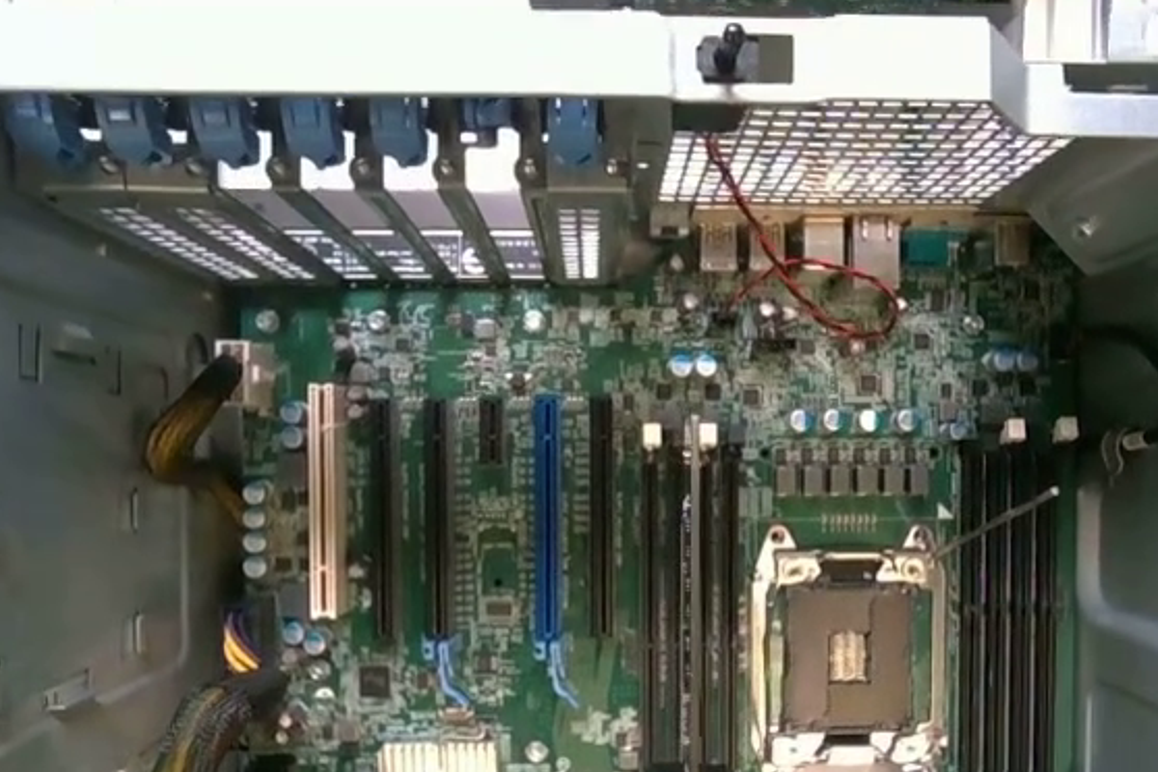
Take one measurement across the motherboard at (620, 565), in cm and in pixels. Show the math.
Real size ~ 31.6 cm
Edge pixels: (244, 570), (1070, 561)
Size in pixels = sqrt((1070 - 244)**2 + (570 - 561)**2) = 826 px
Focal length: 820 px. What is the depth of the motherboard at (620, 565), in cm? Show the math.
Depth = focal length * real size / size in pixels = 820 * 31.6 / 826 = 31.4 cm
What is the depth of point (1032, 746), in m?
0.318
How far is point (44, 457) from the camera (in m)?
0.210
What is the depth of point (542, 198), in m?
0.209
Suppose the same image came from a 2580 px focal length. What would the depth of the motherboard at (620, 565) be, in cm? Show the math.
Depth = focal length * real size / size in pixels = 2580 * 31.6 / 826 = 98.7 cm
